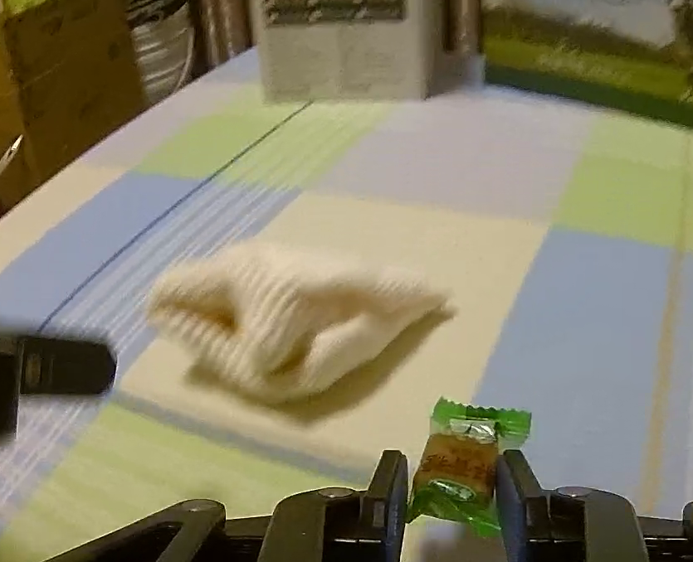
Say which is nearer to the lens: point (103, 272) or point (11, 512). point (11, 512)
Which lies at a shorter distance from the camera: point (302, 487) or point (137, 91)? point (302, 487)
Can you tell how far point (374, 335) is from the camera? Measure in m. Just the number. 0.232
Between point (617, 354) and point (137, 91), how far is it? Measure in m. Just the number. 1.267
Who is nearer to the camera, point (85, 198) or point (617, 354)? point (617, 354)
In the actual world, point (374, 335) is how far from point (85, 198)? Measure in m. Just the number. 0.268
